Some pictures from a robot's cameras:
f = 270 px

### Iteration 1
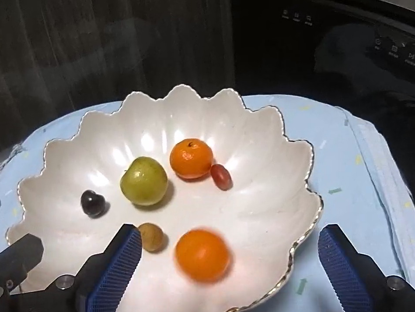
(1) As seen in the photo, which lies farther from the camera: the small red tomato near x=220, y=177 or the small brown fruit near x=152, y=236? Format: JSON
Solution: {"answer": "small red tomato"}

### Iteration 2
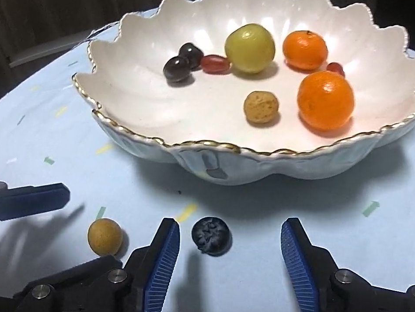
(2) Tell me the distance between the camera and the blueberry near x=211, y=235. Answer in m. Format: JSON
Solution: {"answer_m": 0.143}
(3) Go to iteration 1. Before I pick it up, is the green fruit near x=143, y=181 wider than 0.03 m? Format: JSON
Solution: {"answer": true}
